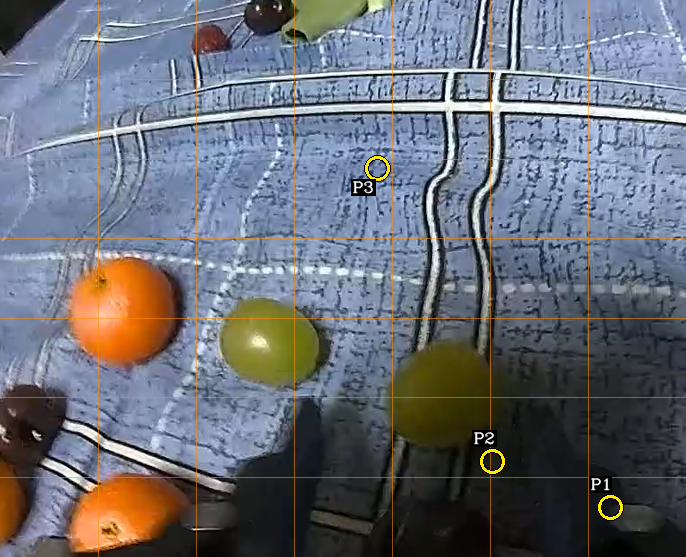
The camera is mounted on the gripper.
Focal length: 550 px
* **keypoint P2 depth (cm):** 12.2
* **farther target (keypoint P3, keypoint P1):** keypoint P3
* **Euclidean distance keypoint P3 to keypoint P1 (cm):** 13.9
